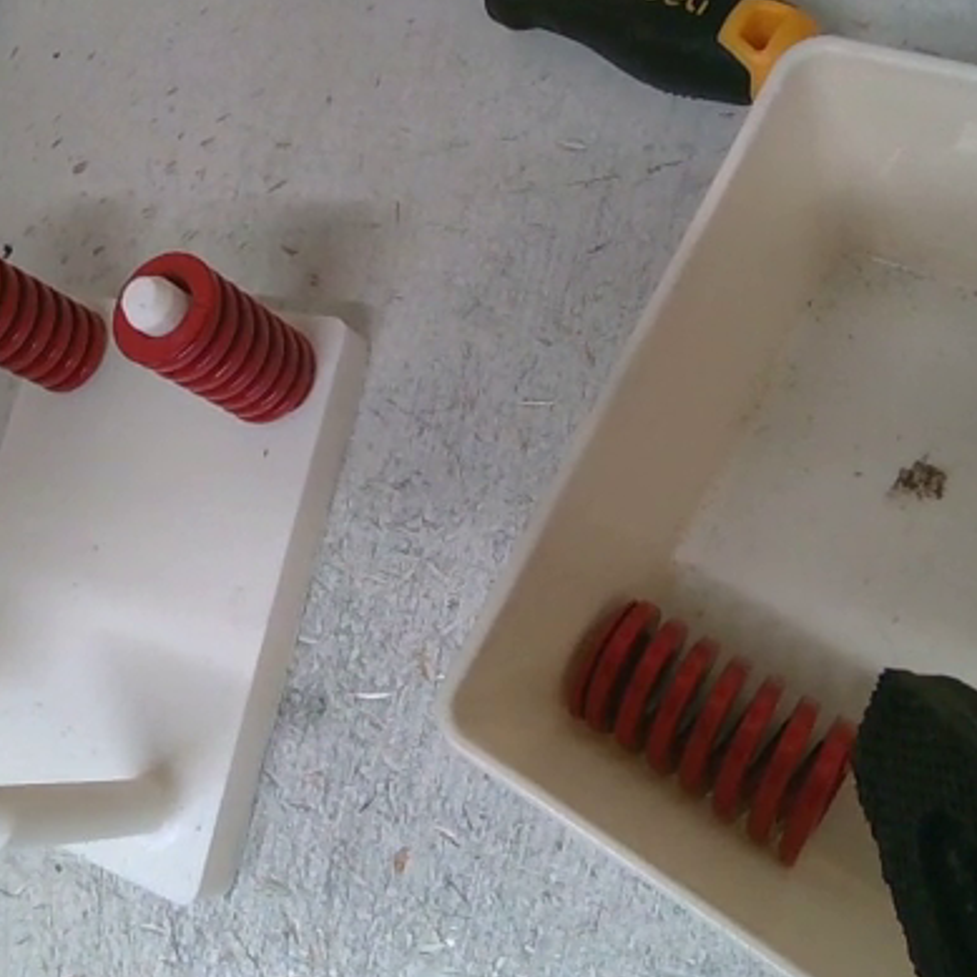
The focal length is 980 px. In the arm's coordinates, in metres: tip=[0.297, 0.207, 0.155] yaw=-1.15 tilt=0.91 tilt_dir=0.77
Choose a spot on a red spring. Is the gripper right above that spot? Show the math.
Red spring: pixel (644, 689)
Going straight down, the gripper lands at: (618, 754)
Gap right in the image ≈ 0.004 m
Gap up in the image ≈ 0.012 m
Image right, in the arm's axes = (cos(yaw), sin(yaw)) = (cos(-1.15), sin(-1.15)) = (0.408, -0.913)
Image up, in the arm's axes = (-sin(yaw), cos(yaw)) = (0.913, 0.408)
Move = gap right × image right + gap up × image up = 0.004 × (0.408, -0.913) + 0.012 × (0.913, 0.408) = (0.013, 0.001) m
Goal = tip + move = (0.297, 0.207) + (0.013, 0.001) = (0.310, 0.208) m
Distance to move = √(0.013² + 0.001²) = 0.013 m
Lined up (within 0.02 m)? 0.013 < 0.02, so yes
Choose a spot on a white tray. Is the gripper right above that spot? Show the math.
White tray: pixel (923, 264)
Going straight down, the gripper lands at: (618, 754)
Gap right in the image ≈ 0.073 m
Gap up in the image ≈ 0.104 m
Image right, in the arm's axes = (cos(yaw), sin(yaw)) = (cos(-1.15), sin(-1.15)) = (0.408, -0.913)
Image up, in the arm's axes = (-sin(yaw), cos(yaw)) = (0.913, 0.408)
Move = gap right × image right + gap up × image up = 0.073 × (0.408, -0.913) + 0.104 × (0.913, 0.408) = (0.125, -0.024) m
Goal = tip + move = (0.297, 0.207) + (0.125, -0.024) = (0.422, 0.183) m
Distance to move = √(0.125² + (-0.024)²) = 0.127 m
Lined up (within 0.02 m)? 0.127 ≥ 0.02, so no
